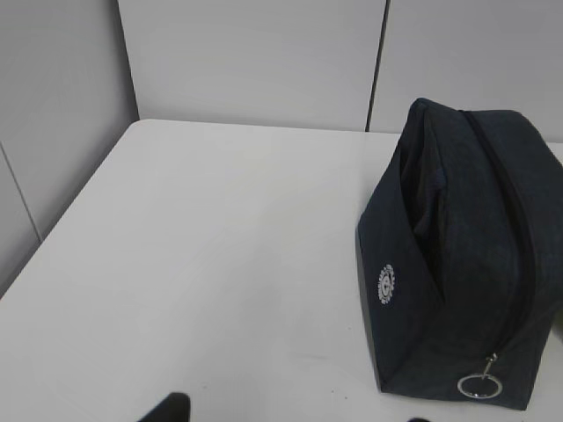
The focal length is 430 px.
Query: How far off is the spot at (50, 341) from whoever took this picture?
1. 11.9 in 2. 55.2 in 3. 5.6 in 4. 25.7 in
Result: 1
Query: what is distance of the spot at (532, 294) to the camera
1. 8.4 in 2. 2.3 in 3. 4.4 in 4. 16.1 in
Result: 1
Query: From the camera's point of view, is the spot at (157, 251) or the spot at (318, 155) farther away?
1. the spot at (318, 155) 2. the spot at (157, 251)
Result: 1
Query: does the spot at (25, 316) exceed 30 in in distance from the camera
1. Yes 2. No
Result: 2
Query: Give me the direct distance from the spot at (54, 249) to the spot at (318, 155).
1. 4.7 in 2. 10.2 in
Result: 2
Query: what is distance between the spot at (50, 341) and the spot at (25, 316)
1. 0.8 in 2. 1.3 in 3. 0.5 in
Result: 2
Query: Checking: how far is the spot at (140, 213) from my camera right now?
1. 15.4 in 2. 31.6 in
Result: 1
